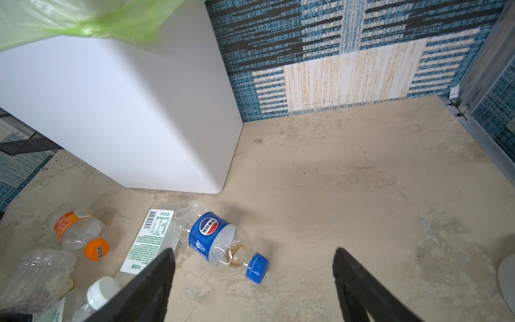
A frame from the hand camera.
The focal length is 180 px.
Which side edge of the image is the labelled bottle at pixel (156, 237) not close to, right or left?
Right

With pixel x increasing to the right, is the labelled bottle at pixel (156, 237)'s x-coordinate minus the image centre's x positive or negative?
Negative

